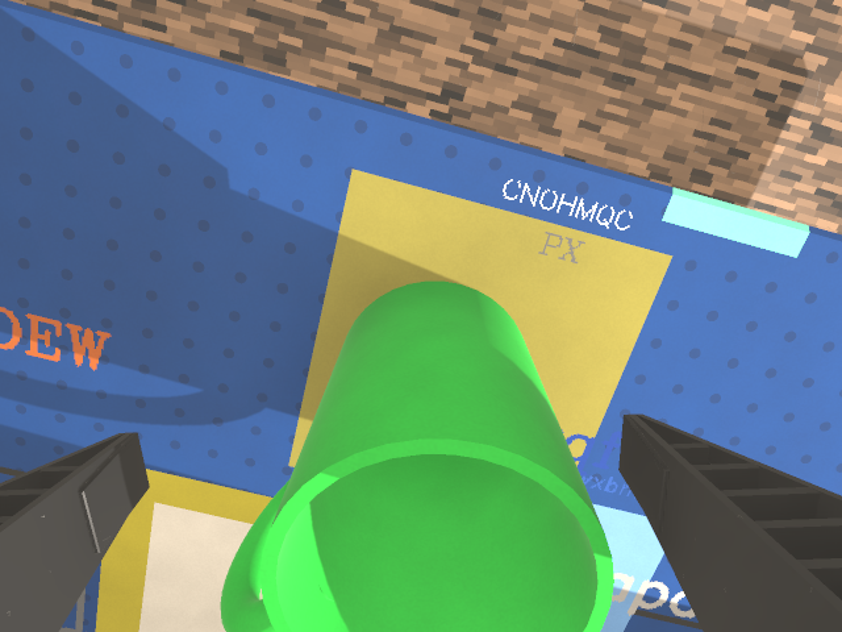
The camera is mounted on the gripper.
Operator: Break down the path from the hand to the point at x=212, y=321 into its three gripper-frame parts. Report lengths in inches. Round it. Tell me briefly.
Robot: Head 2 inches to the left, 0 inches up and 3 inches forward.
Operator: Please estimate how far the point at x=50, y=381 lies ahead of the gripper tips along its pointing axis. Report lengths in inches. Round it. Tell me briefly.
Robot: 3 inches in the pointing direction.
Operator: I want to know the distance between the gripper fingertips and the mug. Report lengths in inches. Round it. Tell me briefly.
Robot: About 2 inches straight-line.
